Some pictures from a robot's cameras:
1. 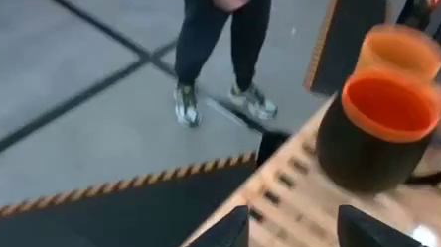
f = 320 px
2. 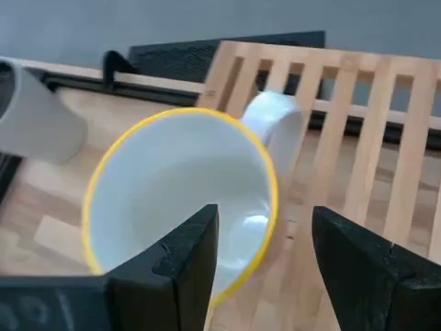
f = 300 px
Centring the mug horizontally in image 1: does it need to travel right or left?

Left.

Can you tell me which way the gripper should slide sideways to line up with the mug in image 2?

Left.

